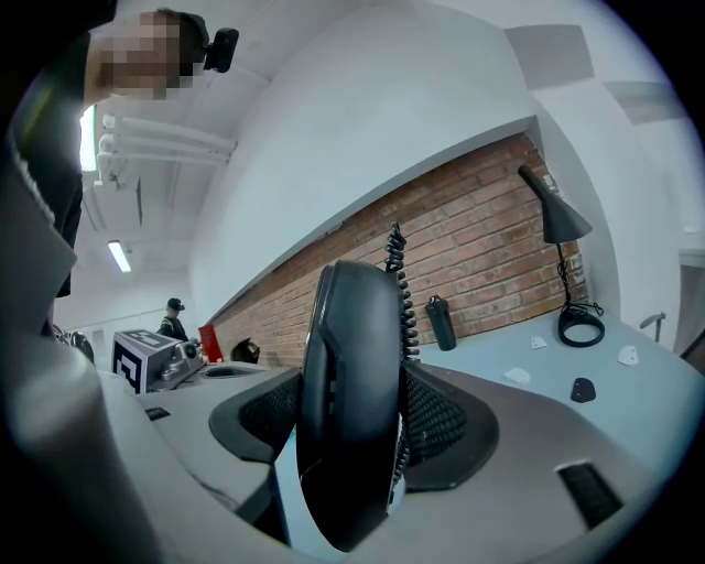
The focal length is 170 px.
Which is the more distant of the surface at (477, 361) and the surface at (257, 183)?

The surface at (257, 183) lies farther out.

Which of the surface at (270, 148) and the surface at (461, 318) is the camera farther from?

The surface at (270, 148), it's more distant.

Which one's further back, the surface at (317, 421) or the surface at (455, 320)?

The surface at (455, 320) is the farther one.

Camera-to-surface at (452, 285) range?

Somewhere near 23.4 in.

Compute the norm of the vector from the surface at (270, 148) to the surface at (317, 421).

I'd say 53.5 in.

